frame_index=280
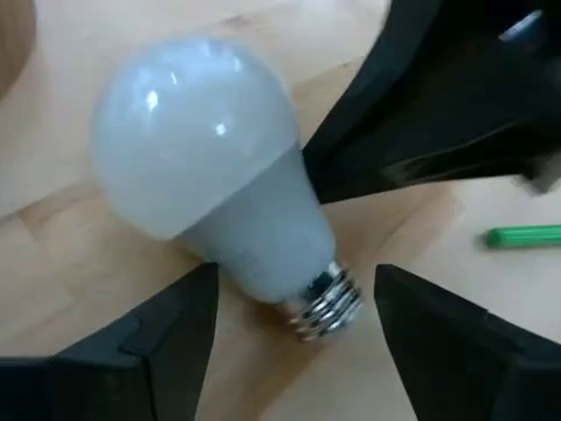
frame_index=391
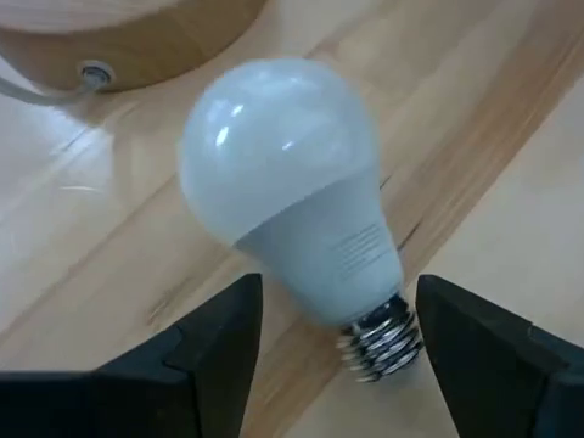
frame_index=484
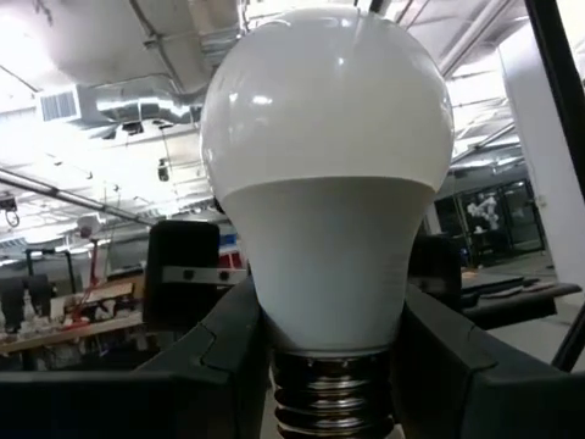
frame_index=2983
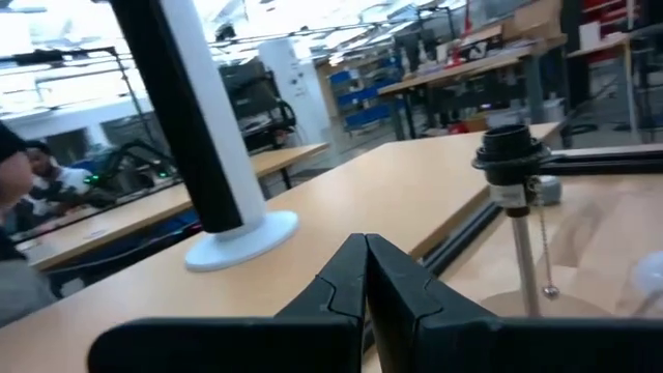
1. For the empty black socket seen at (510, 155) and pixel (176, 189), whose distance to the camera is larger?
pixel (176, 189)
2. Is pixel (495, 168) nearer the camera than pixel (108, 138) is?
yes
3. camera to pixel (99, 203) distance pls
83.8 inches
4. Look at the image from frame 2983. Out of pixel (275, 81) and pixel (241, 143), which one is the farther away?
pixel (275, 81)
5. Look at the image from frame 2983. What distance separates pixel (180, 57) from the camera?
26.5 inches
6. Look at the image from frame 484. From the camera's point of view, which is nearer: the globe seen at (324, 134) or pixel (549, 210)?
the globe seen at (324, 134)
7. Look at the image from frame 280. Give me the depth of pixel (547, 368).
2.1 inches
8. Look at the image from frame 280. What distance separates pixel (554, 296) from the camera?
6.8 inches
